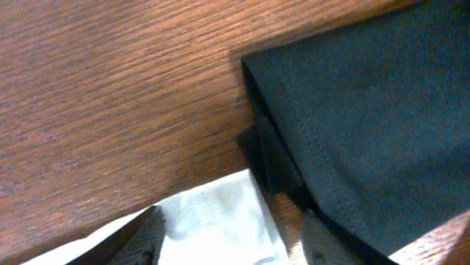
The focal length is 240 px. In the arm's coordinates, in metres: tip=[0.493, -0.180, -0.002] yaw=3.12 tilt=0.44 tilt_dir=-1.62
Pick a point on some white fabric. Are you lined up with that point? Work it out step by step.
White fabric: at (221, 228)
Spot straight below the gripper: (232, 215)
Error right in the image ≈ -0.004 m
Error up in the image ≈ -0.006 m
Image right, in the arm's axes = (cos(yaw), sin(yaw)) = (cos(3.12), sin(3.12)) = (-1.000, 0.022)
Image up, in the arm's axes = (-sin(yaw), cos(yaw)) = (-0.022, -1.000)
Move = error right × image right + error up × image up = -0.004 × (-1.000, 0.022) + (-0.006) × (-0.022, -1.000) = (0.004, 0.006) m
New position = tip + move = (0.493, -0.180) + (0.004, 0.006) = (0.497, -0.174) m
Length of the move = √(0.004² + 0.006²) = 0.007 m
Lined up (within 0.02 m)? 0.007 < 0.02, so yes
